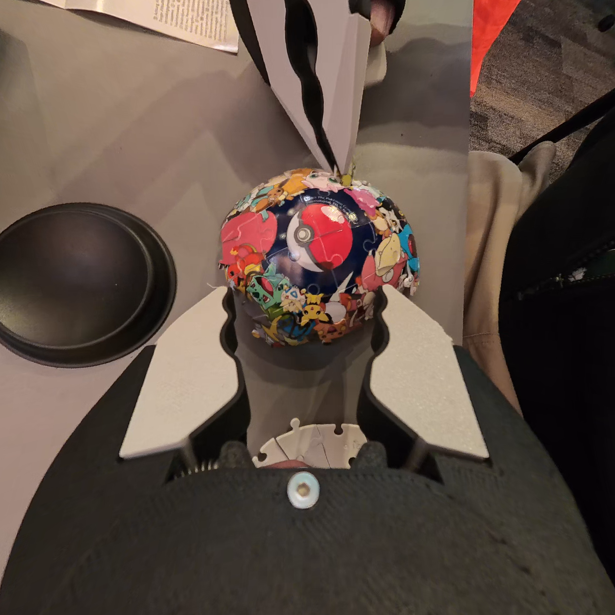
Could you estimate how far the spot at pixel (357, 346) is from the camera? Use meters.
0.177 m.
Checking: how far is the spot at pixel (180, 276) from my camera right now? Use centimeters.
15.7 cm.
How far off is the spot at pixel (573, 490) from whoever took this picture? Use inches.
7.3 in.
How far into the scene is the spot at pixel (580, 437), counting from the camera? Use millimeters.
172 mm.
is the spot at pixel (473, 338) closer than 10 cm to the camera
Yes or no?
No.
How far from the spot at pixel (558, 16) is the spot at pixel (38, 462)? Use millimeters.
2725 mm.
